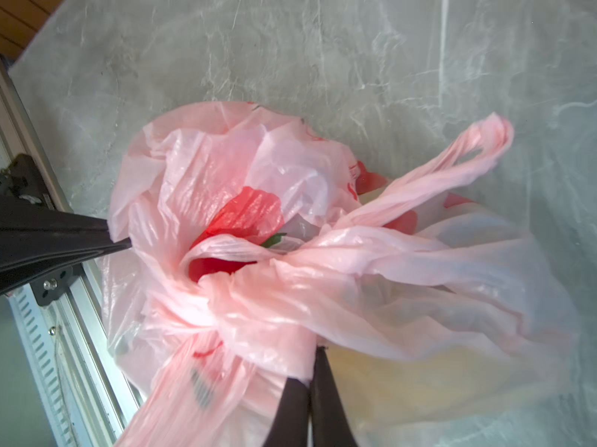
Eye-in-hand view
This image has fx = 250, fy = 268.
Along the optical axis, what's the offset from pixel 313,267 to pixel 506,21, in millimetres? Leave out the unit. -> 106
Along the optical axis, what's the offset from pixel 278,347 to pixel 282,195, in millimetres? Leave out the unit. -> 33
Along the optical axis, what's the offset from pixel 496,408 to pixel 42,341, in millimetres? Leave out the unit. -> 168
From where this photo was taken, how far away is pixel 192,374, in millimetres? Leave out the unit. -> 101
Estimate the true distance between pixel 278,347 and pixel 496,408. (Unit: millimetres) Leave out the unit. -> 176
Give an estimate of the distance between pixel 42,341 and pixel 506,21. (Unit: millimetres) Leave out the unit. -> 587
What is the direct line distance between pixel 282,195 and pixel 192,374, in millimetres? Leave out the unit. -> 75
